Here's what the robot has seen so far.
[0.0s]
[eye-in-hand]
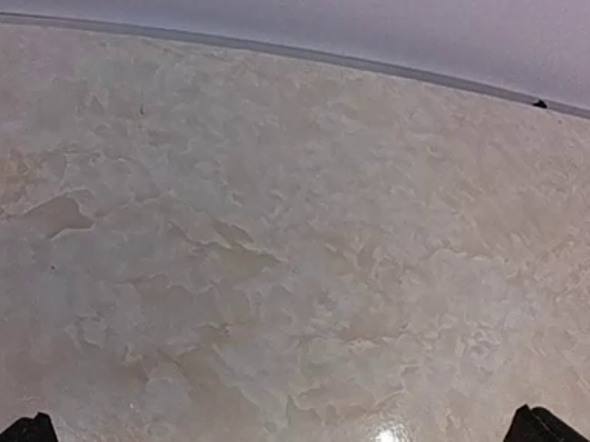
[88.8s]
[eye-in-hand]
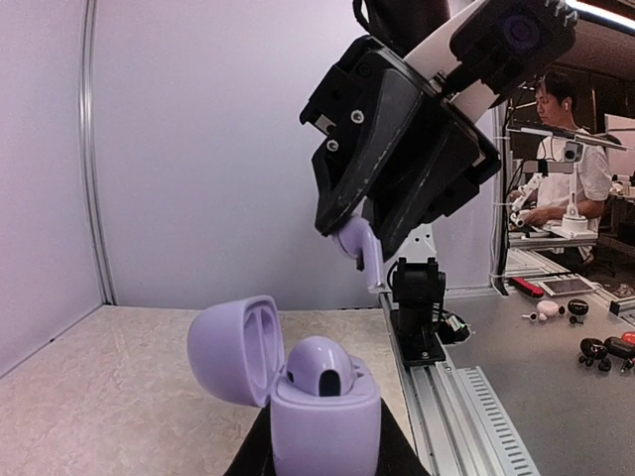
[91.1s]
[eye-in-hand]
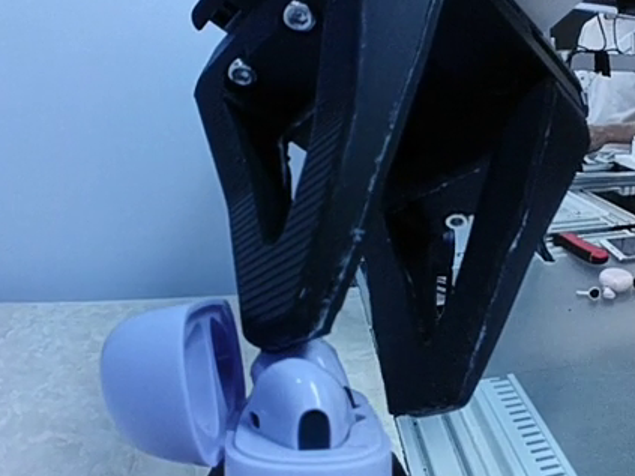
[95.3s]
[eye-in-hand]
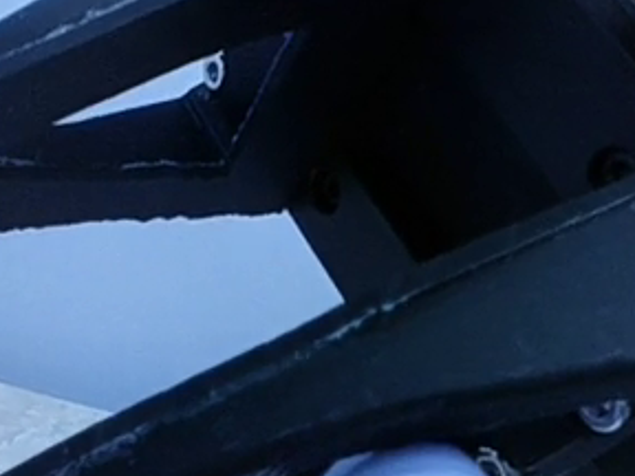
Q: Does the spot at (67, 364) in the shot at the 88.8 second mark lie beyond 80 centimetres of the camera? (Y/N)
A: N.
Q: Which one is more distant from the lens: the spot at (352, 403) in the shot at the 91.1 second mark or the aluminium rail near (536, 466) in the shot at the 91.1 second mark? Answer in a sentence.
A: Between the spot at (352, 403) in the shot at the 91.1 second mark and the aluminium rail near (536, 466) in the shot at the 91.1 second mark, the greater distance from the camera belongs to the aluminium rail near (536, 466) in the shot at the 91.1 second mark.
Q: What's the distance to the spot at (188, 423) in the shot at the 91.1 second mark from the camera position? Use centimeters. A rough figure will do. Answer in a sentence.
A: The spot at (188, 423) in the shot at the 91.1 second mark lies at roughly 7 centimetres from the camera.
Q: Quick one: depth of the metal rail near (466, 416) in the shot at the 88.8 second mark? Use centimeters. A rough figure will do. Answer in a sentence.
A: The z-distance from the camera to the metal rail near (466, 416) in the shot at the 88.8 second mark is 38 centimetres.
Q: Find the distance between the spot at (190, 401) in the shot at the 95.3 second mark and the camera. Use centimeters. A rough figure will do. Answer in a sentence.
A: In camera coordinates, the spot at (190, 401) in the shot at the 95.3 second mark has a depth of 6 centimetres.
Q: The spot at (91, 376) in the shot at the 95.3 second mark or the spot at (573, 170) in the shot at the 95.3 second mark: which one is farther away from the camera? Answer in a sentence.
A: Between the spot at (573, 170) in the shot at the 95.3 second mark and the spot at (91, 376) in the shot at the 95.3 second mark, the one that lies farther from the camera is the spot at (91, 376) in the shot at the 95.3 second mark.
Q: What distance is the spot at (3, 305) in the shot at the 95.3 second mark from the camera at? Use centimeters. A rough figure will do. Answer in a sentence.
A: The spot at (3, 305) in the shot at the 95.3 second mark is at a depth of 85 centimetres.
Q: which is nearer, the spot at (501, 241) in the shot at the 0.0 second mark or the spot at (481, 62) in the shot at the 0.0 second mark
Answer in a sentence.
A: When the spot at (501, 241) in the shot at the 0.0 second mark and the spot at (481, 62) in the shot at the 0.0 second mark are compared by distance to the camera, the closer is the spot at (501, 241) in the shot at the 0.0 second mark.
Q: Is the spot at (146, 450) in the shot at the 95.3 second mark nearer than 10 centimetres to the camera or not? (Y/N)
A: Y.
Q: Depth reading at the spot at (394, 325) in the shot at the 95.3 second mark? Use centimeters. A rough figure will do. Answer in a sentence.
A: The camera's distance to the spot at (394, 325) in the shot at the 95.3 second mark comes out to 7 centimetres.
